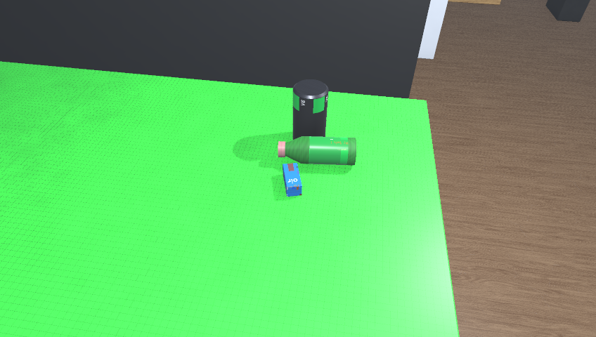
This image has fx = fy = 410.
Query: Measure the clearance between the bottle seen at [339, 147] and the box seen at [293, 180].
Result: 0.010 m.
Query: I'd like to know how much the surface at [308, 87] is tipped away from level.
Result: 0 deg.
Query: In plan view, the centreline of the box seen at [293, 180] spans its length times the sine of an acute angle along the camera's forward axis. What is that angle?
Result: 82 deg.
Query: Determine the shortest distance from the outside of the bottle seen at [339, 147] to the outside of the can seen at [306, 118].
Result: 0.007 m.
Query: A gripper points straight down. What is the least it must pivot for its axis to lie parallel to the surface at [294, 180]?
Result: 90 deg.
